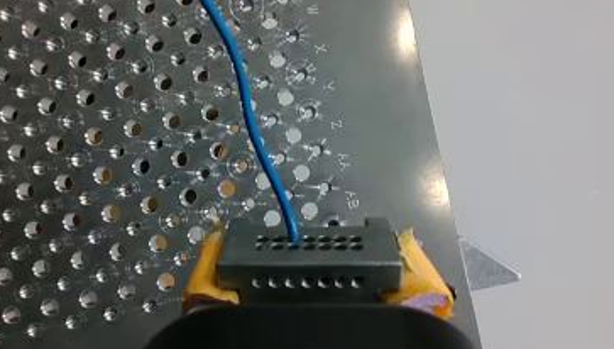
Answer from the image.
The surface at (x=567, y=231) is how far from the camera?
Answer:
285 millimetres
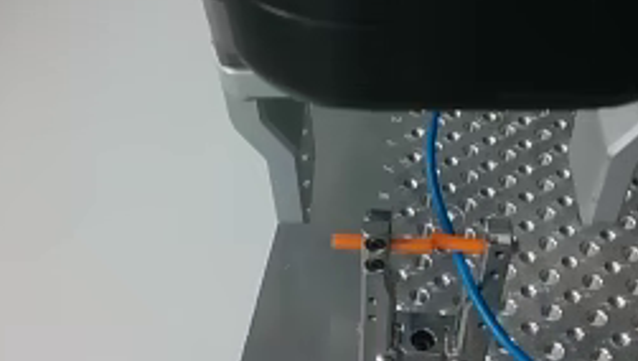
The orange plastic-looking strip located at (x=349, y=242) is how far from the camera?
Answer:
169 millimetres
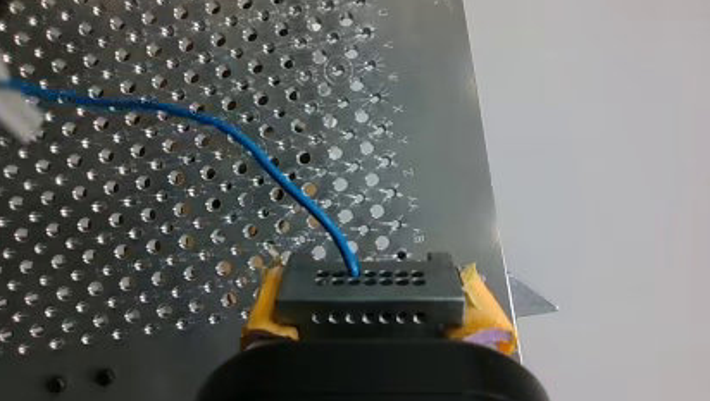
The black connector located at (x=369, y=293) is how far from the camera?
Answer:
110 millimetres
